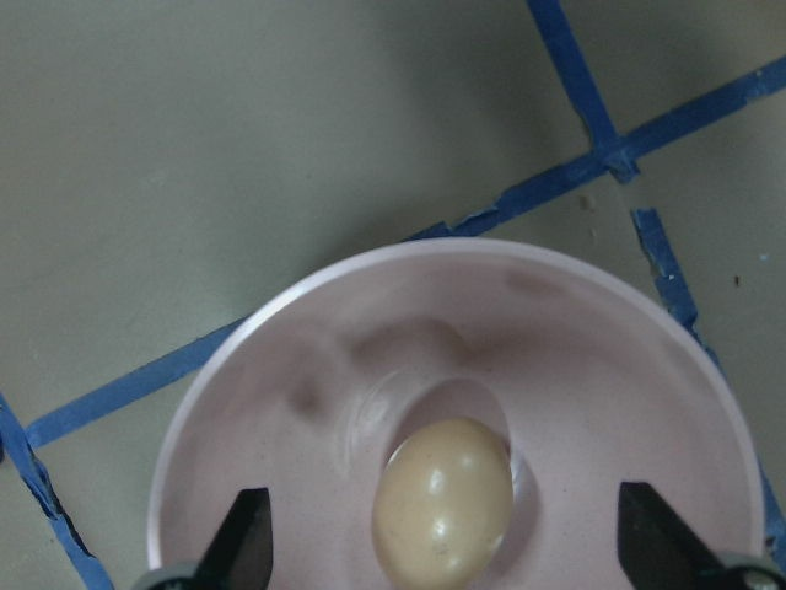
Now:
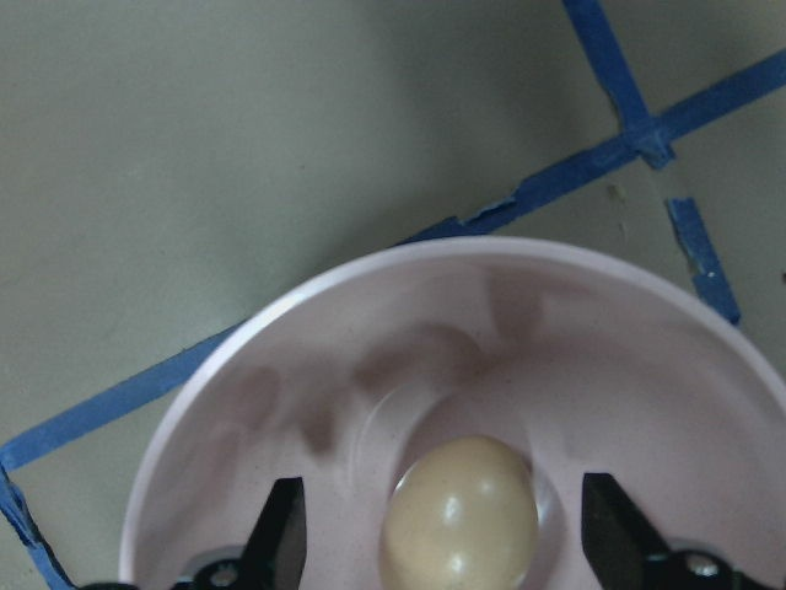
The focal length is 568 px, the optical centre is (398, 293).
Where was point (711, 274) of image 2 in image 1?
[671, 277]
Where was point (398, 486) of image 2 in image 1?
[389, 461]
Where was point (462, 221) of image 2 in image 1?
[450, 227]
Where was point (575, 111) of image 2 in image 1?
[551, 130]
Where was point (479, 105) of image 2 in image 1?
[466, 123]
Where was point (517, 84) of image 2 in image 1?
[500, 105]
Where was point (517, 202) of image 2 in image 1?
[499, 210]
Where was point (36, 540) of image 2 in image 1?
[57, 512]
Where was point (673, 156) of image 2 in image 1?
[638, 172]
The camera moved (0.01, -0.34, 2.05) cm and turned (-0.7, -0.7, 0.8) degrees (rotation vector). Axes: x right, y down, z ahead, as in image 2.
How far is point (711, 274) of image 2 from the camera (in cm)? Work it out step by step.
In image 1: (671, 277)
Lens distortion: small
Without the rotation = (671, 277) rotated by (0.7, 0.7, -0.8) degrees = (679, 266)
Parallax in x = 679 − 711 = -32 px
Pixels from centre = 679 − 398 = 281 px
Depth = (focal length × move right − pixels from centre × move ahead) ÷ parallax = (568 × 0.01 − 281 × 2.05) ÷ (-32) = (5.68 − 576.05) ÷ (-32) = -570.37 ÷ (-32) = 17.8 cm
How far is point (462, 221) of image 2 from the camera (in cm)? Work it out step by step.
In image 1: (450, 227)
Lens distortion: small
Without the rotation = (450, 227) rotated by (0.7, 0.7, -0.8) degrees = (456, 219)
Parallax in x = 456 − 462 = -6 px, too small to triangulate
Estimated depth ≈ 17.6 cm
